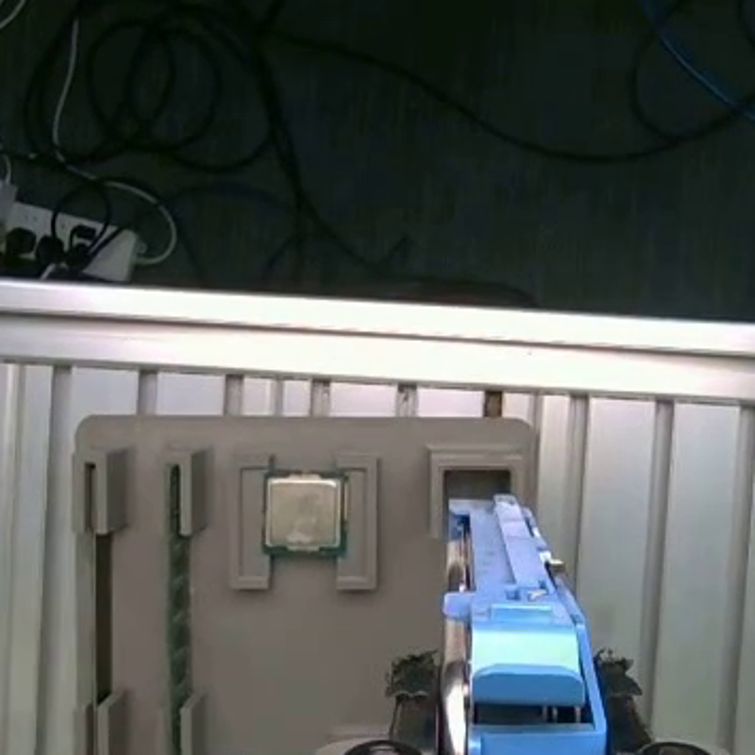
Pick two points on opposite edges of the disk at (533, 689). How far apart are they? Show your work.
Actual size ≈ 2.5 cm
Endpoints: (445, 689), (602, 689)
Size in the image = 602 − 445 = 157 px
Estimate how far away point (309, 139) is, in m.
1.209
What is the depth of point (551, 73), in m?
1.212
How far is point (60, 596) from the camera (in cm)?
38.6
